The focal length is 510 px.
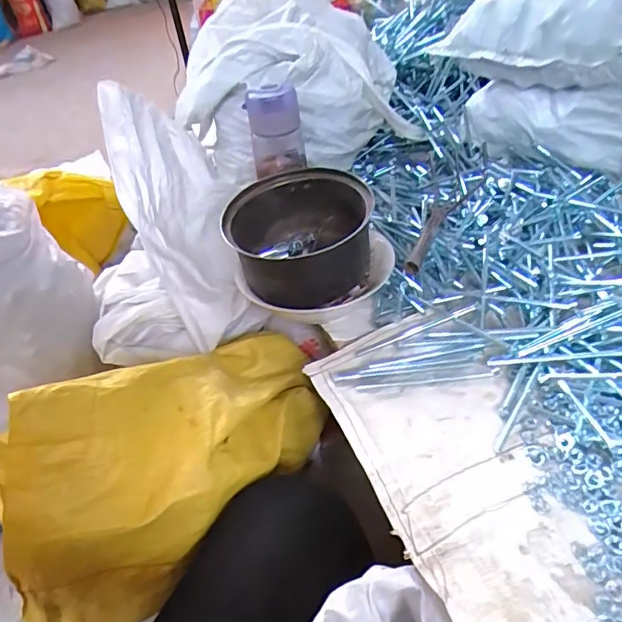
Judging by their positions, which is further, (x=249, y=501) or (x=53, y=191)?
(x=53, y=191)

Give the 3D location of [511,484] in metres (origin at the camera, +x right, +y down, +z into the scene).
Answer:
(0.171, 0.148, 0.436)

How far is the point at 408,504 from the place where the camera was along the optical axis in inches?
16.80

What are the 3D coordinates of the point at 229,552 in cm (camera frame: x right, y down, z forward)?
(-7.9, 23.4, 49.7)

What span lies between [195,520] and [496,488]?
284 mm

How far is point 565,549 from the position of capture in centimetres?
39.7

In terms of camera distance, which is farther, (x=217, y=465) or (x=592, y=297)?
(x=592, y=297)

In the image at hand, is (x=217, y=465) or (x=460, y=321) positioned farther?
(x=460, y=321)

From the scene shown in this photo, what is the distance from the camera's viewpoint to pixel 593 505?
0.421 m

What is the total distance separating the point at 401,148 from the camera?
102.4 cm

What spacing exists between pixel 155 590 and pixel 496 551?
33.4cm

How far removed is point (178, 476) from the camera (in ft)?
1.613

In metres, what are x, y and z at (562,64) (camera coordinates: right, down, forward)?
(0.351, -0.345, 0.716)

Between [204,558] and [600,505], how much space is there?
359 mm

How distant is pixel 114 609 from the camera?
514 millimetres

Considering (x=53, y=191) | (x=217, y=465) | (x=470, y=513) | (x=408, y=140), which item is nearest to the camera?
(x=470, y=513)

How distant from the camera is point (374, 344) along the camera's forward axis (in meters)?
0.588

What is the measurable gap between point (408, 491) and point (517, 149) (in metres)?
0.695

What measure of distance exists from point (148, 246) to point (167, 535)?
1.079 ft

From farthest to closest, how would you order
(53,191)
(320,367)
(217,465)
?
(53,191) → (320,367) → (217,465)

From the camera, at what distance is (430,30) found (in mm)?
1132

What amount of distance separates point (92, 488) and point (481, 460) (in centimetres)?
34.8

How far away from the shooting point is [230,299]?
2.203ft
